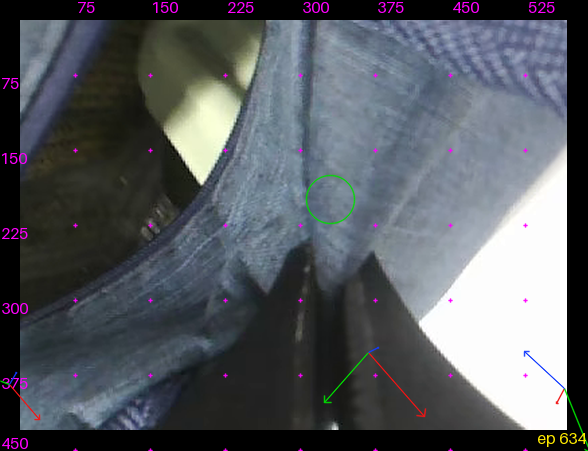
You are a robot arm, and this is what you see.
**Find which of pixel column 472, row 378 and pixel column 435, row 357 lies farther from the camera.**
pixel column 472, row 378

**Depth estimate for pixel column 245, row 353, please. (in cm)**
8.7cm

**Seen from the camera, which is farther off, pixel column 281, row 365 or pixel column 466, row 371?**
pixel column 466, row 371

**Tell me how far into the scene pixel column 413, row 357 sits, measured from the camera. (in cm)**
8.4cm

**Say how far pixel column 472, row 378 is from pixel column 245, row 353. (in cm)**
22.5cm

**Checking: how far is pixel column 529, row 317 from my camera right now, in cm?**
27.5cm

